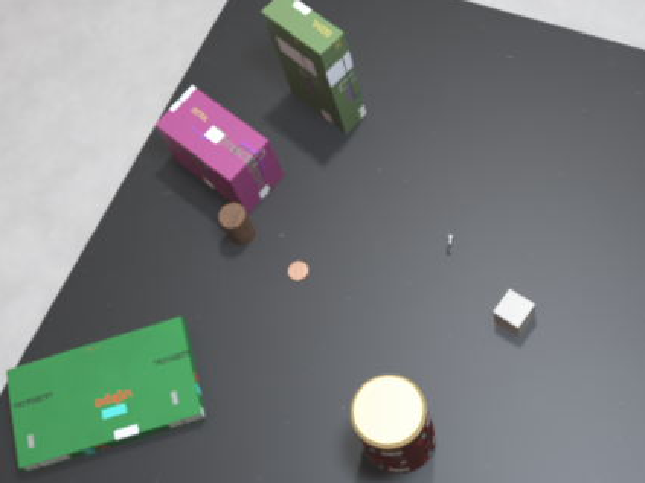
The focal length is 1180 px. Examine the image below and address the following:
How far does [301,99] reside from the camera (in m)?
1.435

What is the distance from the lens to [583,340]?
4.110 ft

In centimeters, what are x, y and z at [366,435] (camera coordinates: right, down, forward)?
(4.2, 18.6, 113.7)

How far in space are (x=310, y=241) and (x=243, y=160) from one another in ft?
0.406

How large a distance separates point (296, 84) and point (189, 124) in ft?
0.464

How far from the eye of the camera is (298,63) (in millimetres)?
1332

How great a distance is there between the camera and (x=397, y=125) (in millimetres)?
1400

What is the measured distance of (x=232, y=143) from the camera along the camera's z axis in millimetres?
1328

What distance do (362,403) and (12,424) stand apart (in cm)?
41.4

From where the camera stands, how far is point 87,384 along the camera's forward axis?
1.308 m

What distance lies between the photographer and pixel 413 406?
1141 millimetres

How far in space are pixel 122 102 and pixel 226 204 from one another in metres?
1.030

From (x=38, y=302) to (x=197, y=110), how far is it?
918 mm

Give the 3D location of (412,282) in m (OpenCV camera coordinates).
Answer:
(0.100, 0.046, 1.314)

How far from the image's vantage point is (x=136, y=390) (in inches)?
50.96

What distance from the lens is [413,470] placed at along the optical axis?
3.994ft

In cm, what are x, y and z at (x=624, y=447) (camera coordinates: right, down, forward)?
(30.3, 20.7, 120.0)
